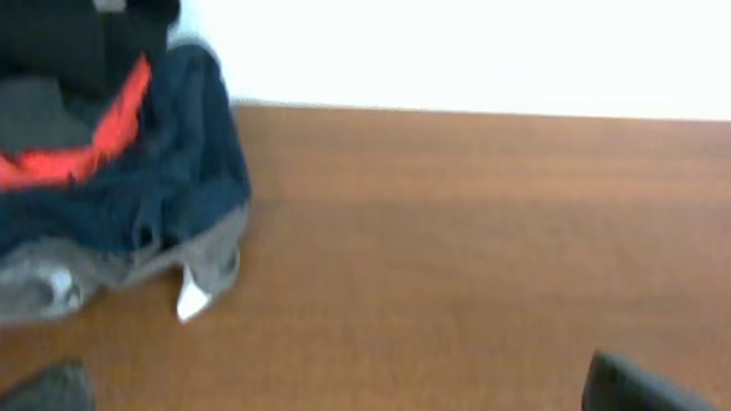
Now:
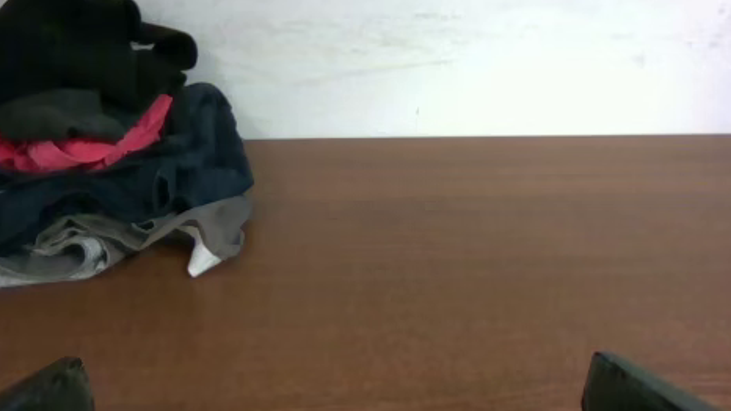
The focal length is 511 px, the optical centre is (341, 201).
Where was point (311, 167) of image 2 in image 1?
[313, 150]
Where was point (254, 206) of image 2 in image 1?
[250, 210]
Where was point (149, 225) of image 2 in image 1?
[129, 259]
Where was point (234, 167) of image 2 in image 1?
[228, 169]
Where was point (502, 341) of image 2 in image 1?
out of view
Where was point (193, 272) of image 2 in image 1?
[183, 314]
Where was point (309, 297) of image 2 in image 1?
[316, 349]
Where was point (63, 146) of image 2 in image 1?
[17, 160]
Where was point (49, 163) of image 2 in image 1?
[1, 178]
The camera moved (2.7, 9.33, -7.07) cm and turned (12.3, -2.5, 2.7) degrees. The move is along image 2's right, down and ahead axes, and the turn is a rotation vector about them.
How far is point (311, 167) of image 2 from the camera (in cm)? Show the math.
Same point in image 1: (313, 150)
Lens distortion: small
Corrected for the turn = (313, 150) rotated by (-12.3, 2.5, -2.7) degrees = (336, 261)
Disparity in y = 261 − 167 = 94 px
Pixels from centre = 261 − 201 = 60 px
Depth = (focal length × move down − pixels from centre × move ahead) ÷ disparity = (511 × 9.33 − 60 × (-7.07)) ÷ 94 = (4767.63 − (-424.2)) ÷ 94 = 5191.83 ÷ 94 = 55.2 cm
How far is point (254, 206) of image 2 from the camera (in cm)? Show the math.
Same point in image 1: (250, 210)
Lens distortion: small
Corrected for the turn = (250, 210) rotated by (-12.3, 2.5, -2.7) degrees = (274, 325)
Disparity in y = 325 − 206 = 119 px
Pixels from centre = 325 − 201 = 124 px
Depth = (focal length × move down − pixels from centre × move ahead) ÷ disparity = (511 × 9.33 − 124 × (-7.07)) ÷ 119 = (4767.63 − (-876.68)) ÷ 119 = 5644.31 ÷ 119 = 47.4 cm
